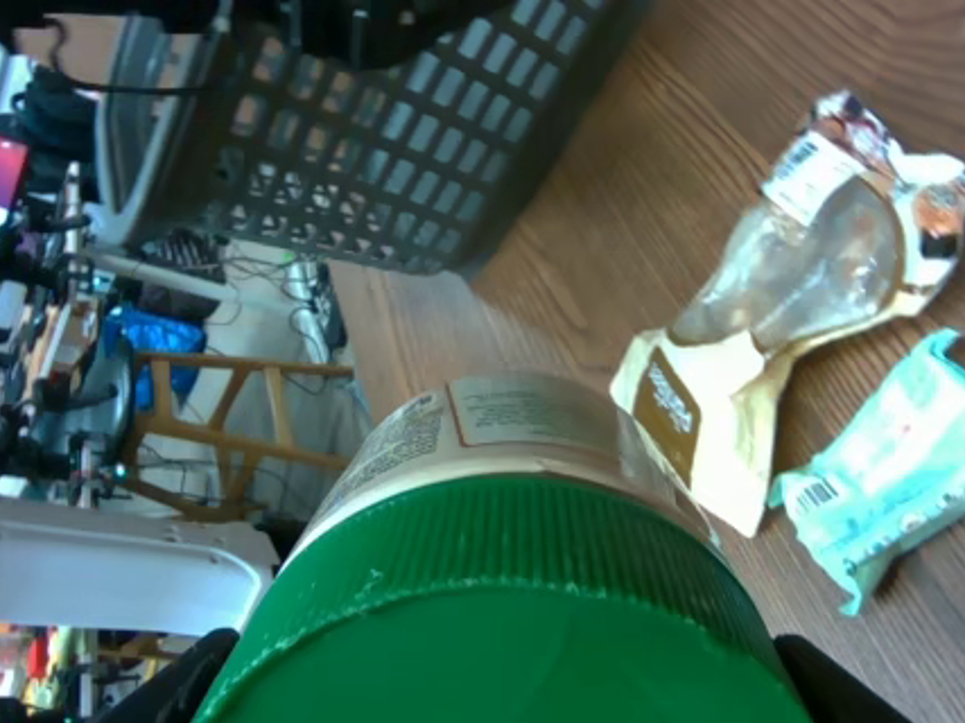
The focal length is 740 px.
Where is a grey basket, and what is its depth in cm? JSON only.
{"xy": [376, 168], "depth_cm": 52.4}
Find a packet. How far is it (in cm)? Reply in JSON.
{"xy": [943, 448], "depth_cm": 31.2}
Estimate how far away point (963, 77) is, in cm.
36.5
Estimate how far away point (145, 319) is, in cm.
323.6
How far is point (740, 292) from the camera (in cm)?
39.5
